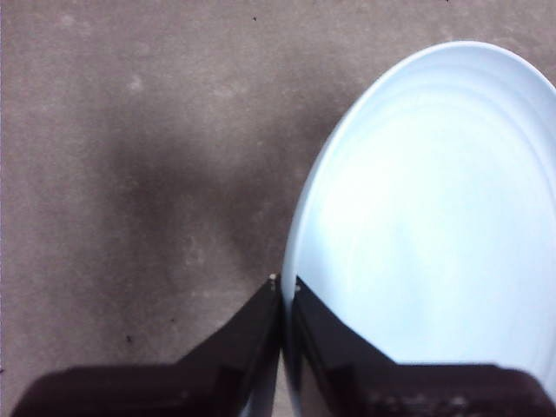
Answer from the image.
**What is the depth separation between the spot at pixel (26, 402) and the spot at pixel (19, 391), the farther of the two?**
18.5 centimeters

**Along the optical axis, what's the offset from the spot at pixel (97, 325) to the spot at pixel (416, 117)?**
-8.2 centimeters

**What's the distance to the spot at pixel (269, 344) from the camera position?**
10.0 centimeters

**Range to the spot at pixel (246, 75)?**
35.4 centimeters

